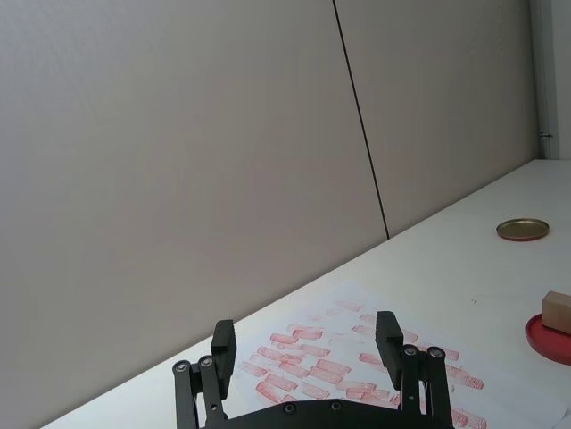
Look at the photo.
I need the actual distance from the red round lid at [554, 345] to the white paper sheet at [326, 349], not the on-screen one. Around 21 centimetres
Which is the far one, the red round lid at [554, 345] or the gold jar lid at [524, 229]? The gold jar lid
